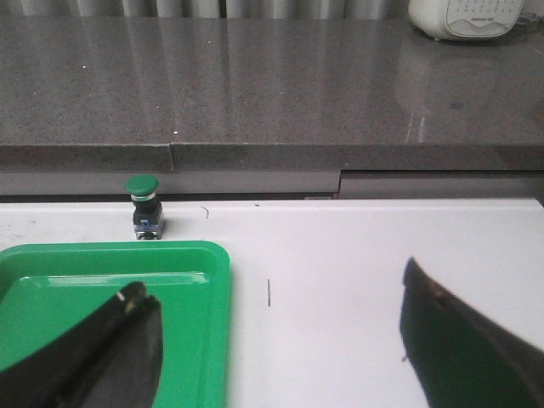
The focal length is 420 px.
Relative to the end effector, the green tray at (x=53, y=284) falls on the left.
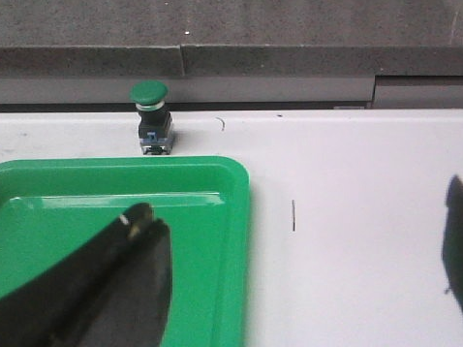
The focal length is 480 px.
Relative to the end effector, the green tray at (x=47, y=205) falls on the left.
